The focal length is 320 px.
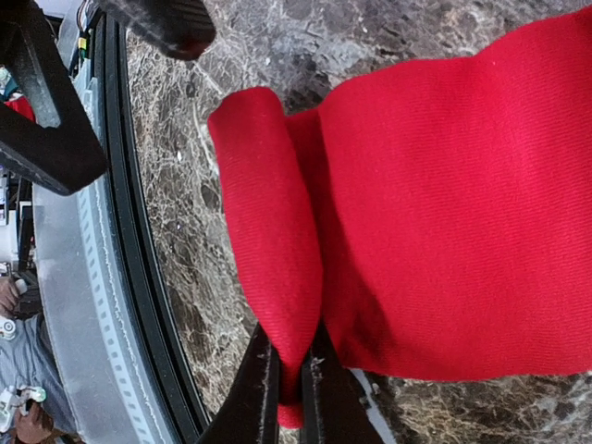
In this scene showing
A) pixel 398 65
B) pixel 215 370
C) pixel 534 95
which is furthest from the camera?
pixel 215 370

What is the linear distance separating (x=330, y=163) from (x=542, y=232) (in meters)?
0.06

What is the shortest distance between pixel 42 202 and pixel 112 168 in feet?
1.10

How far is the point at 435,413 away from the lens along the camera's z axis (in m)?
0.07

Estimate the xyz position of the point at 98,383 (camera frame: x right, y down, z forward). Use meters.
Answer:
(-0.191, 0.163, 0.255)

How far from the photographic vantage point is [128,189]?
184 millimetres

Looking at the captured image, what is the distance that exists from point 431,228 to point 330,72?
0.191 ft

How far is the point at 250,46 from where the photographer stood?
0.374 feet

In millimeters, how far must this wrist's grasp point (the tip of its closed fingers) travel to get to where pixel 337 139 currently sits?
53

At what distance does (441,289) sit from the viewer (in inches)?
2.57

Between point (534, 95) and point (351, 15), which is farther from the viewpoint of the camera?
point (351, 15)

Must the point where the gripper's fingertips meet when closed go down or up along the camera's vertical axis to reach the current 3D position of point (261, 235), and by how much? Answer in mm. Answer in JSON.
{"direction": "up", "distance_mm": 27}

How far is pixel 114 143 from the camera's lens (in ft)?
0.66

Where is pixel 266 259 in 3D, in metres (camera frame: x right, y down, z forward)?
(-0.005, 0.009, 0.074)

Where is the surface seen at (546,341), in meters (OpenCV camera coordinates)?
(0.056, 0.025, 0.049)

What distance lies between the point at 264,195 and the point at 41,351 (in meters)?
0.97

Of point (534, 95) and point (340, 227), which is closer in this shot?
point (534, 95)

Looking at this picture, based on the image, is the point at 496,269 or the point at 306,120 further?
the point at 306,120

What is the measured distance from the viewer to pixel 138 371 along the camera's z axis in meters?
0.18

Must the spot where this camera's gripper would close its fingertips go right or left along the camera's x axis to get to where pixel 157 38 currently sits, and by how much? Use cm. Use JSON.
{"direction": "left", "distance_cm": 1.9}

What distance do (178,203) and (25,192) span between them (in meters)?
0.69

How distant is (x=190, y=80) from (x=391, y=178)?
0.381 feet

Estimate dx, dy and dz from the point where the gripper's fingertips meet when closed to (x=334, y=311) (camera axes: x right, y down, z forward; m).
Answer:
(0.012, -0.005, 0.006)

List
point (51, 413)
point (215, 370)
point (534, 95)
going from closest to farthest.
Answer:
1. point (534, 95)
2. point (215, 370)
3. point (51, 413)

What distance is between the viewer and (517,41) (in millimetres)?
50

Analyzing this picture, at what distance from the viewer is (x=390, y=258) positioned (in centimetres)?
7.3

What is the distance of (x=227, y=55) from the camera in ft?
0.40
